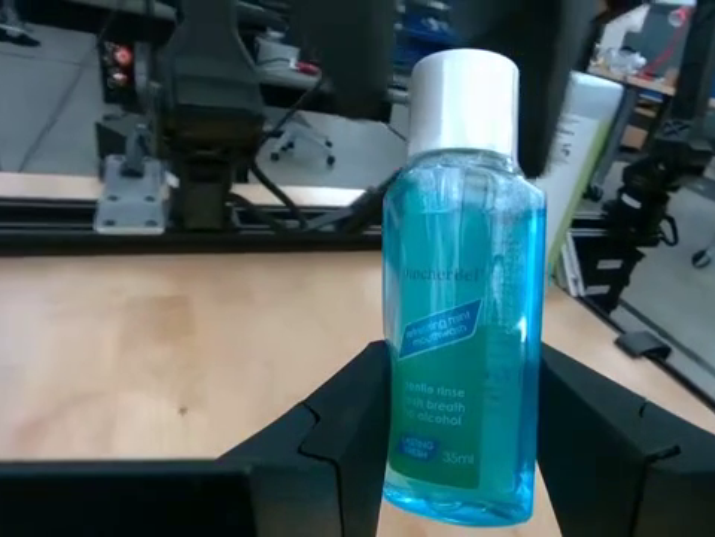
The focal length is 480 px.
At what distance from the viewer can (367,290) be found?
1.442ft

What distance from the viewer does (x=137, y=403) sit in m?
0.290

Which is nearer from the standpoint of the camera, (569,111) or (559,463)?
(559,463)

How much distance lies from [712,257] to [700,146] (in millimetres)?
3338

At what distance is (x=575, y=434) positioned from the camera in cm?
7.4

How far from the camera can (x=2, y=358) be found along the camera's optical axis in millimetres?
306

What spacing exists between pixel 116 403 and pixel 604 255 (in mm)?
592

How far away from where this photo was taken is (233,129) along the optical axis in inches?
16.07

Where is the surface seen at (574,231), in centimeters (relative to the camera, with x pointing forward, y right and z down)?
(61.3, 28.8, -4.9)

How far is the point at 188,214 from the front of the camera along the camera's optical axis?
0.446 meters

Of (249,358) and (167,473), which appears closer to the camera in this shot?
(167,473)

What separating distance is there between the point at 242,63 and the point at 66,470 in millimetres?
419

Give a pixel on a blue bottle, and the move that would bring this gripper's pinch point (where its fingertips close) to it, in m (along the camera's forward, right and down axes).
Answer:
(461, 284), offset (-0.018, -0.002, -0.017)

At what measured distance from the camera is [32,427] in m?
0.266

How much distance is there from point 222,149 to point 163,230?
8.7 cm

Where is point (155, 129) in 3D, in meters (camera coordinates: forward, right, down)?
(0.410, -0.162, -0.113)

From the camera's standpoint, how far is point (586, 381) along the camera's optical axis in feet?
0.257

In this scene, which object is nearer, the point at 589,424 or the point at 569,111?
the point at 589,424
